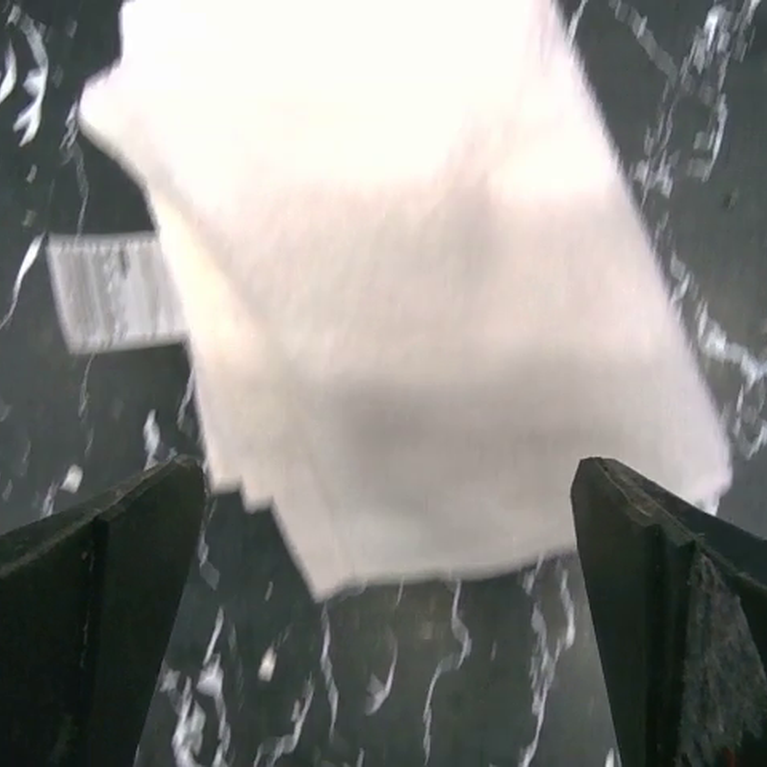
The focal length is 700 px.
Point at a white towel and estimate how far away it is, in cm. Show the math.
Location: (360, 144)
Opposite edges: (189, 334), (621, 176)
Span in pixels = √((621 - 189)² + (334 - 176)²) = 460 px
Actual span ≈ 12.6 cm
Depth = focal length · actual span / span in pixels = 700 · 12.6 / 460 = 19.2 cm
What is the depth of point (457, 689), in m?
0.23
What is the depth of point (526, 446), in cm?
18.4
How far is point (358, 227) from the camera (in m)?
0.18
